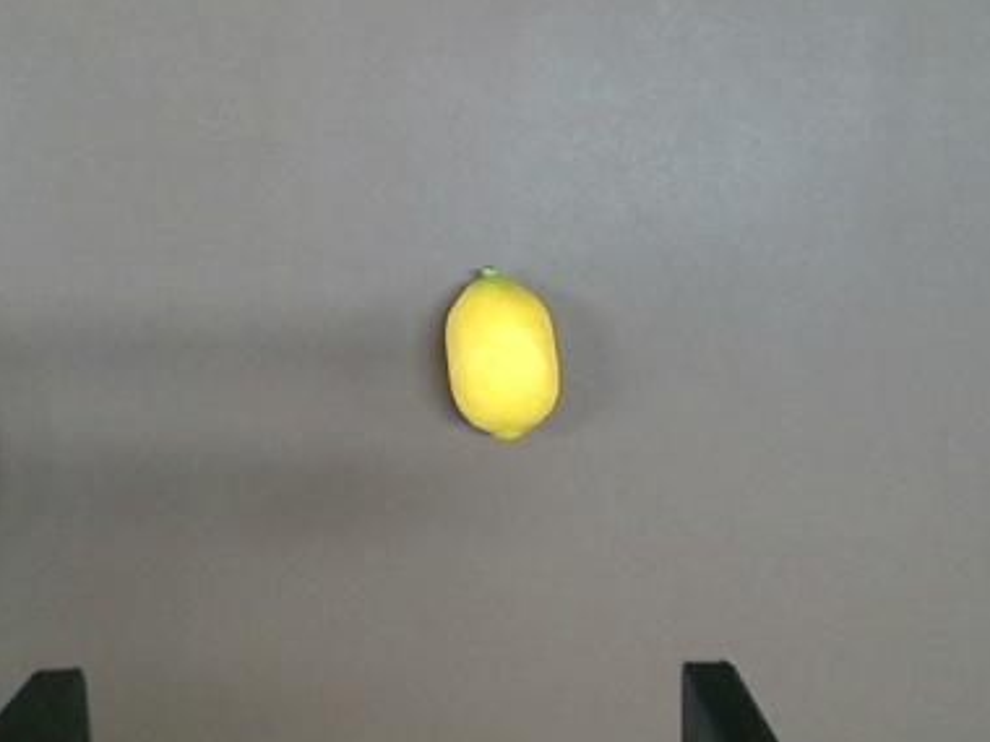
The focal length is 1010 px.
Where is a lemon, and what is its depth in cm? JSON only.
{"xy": [504, 347], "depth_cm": 53.4}
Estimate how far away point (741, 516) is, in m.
0.586
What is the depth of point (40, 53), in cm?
57.4
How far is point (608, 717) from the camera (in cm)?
60.1
